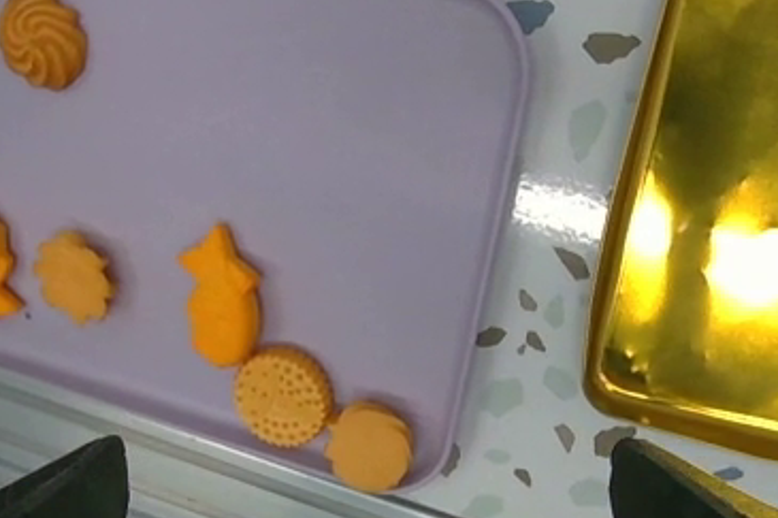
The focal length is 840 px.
**With col = int(2 * x / width), which index would the orange swirl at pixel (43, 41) get, column 1 or column 0?
A: column 0 B: column 1**
A

**Does a leftward nudge carry the orange swirl away from the centre or toward the centre of the image?
A: away from the centre B: toward the centre**
A

